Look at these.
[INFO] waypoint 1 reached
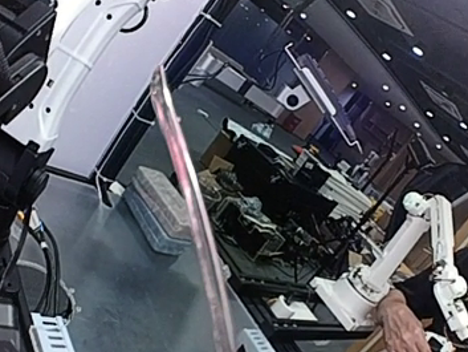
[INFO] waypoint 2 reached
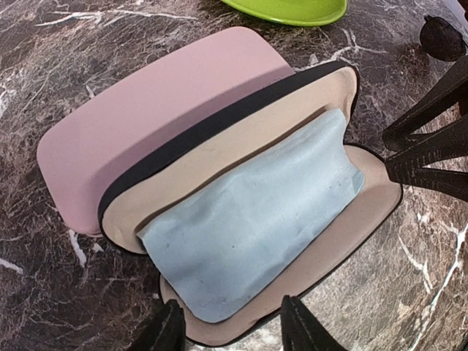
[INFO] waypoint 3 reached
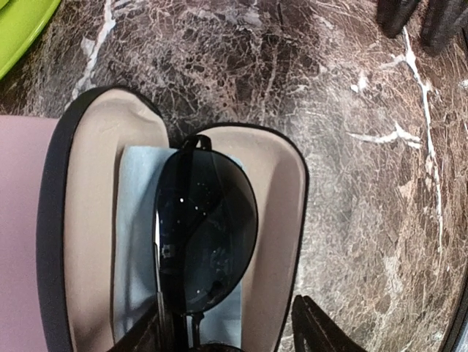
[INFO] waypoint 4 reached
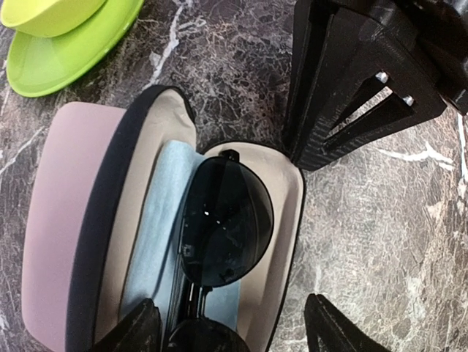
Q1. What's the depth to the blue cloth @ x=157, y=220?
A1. The blue cloth @ x=157, y=220 has a depth from the camera of 3.9 inches.

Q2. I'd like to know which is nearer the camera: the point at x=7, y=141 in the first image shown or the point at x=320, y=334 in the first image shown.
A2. Weighing the point at x=7, y=141 in the first image shown against the point at x=320, y=334 in the first image shown for camera distance, the nearer is the point at x=7, y=141 in the first image shown.

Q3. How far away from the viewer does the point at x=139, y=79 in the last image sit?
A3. The point at x=139, y=79 in the last image is at a depth of 6.2 inches.

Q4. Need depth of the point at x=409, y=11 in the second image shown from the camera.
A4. The z-distance from the camera to the point at x=409, y=11 in the second image shown is 9.5 inches.

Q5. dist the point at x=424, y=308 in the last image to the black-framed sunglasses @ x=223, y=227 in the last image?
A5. The distance of the point at x=424, y=308 in the last image from the black-framed sunglasses @ x=223, y=227 in the last image is about 6.2 inches.

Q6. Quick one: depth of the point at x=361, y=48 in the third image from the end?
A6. The point at x=361, y=48 in the third image from the end lies at roughly 7.9 inches from the camera.

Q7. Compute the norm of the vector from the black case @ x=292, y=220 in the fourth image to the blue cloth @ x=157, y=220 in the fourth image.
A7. Straight-line distance, the black case @ x=292, y=220 in the fourth image to the blue cloth @ x=157, y=220 in the fourth image: 2.9 inches.

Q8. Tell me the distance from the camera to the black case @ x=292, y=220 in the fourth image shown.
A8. From where the picture was taken, the black case @ x=292, y=220 in the fourth image shown is about 5.3 inches away.

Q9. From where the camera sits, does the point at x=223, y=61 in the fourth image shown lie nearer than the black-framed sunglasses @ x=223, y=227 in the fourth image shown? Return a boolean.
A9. False

